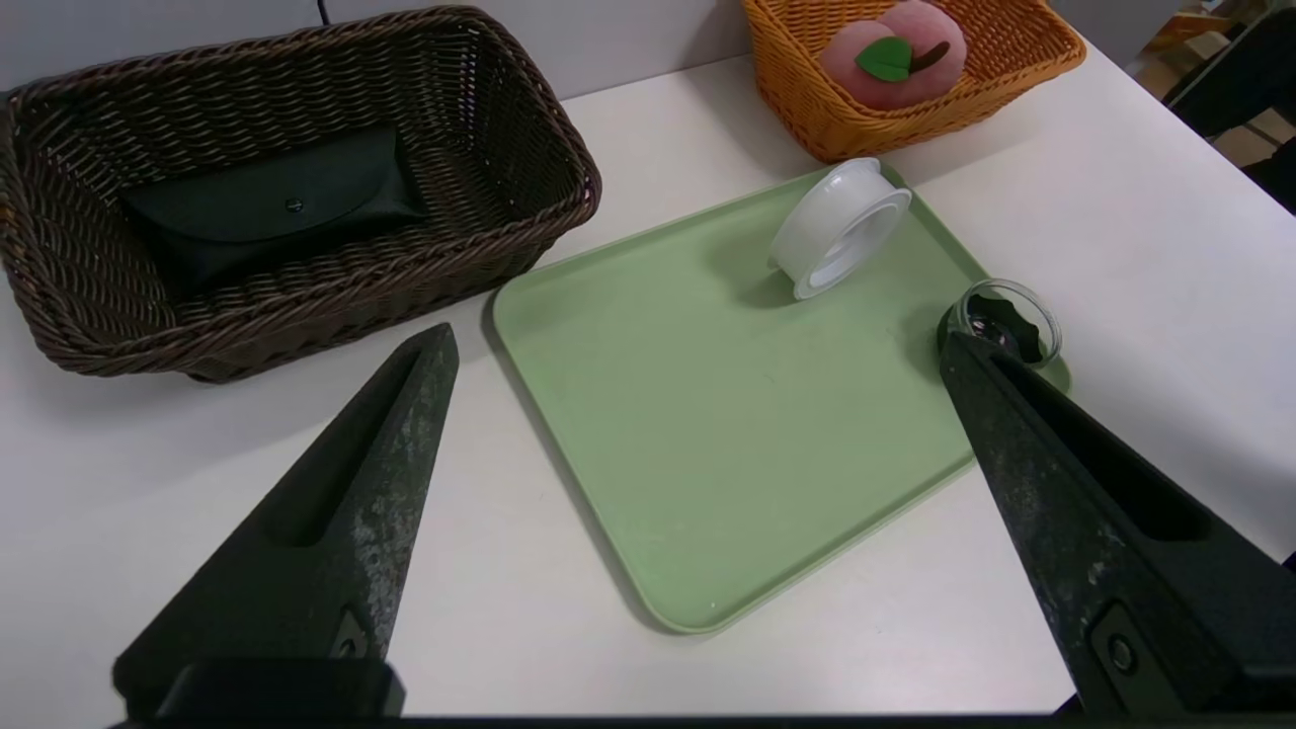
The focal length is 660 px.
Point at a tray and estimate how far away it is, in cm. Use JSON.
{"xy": [744, 406], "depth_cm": 45.3}
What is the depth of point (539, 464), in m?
0.415
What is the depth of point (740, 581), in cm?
39.5
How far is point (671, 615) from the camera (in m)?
0.380
